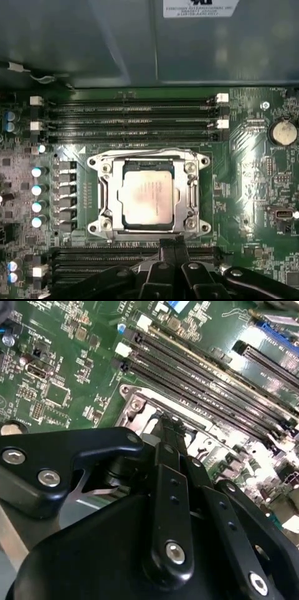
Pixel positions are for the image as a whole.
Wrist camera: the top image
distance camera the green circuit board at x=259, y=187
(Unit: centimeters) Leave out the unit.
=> 20.4
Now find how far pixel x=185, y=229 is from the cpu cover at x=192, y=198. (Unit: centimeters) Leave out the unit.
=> 2.6
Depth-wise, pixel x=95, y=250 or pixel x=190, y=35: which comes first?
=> pixel x=190, y=35
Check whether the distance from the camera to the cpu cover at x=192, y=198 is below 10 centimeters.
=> no
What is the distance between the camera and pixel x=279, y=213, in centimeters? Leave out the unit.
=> 19.0
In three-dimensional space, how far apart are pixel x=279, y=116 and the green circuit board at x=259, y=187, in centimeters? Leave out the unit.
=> 6.2
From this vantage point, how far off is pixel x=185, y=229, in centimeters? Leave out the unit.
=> 19.9
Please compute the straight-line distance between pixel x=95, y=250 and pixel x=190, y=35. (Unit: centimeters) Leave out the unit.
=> 17.7
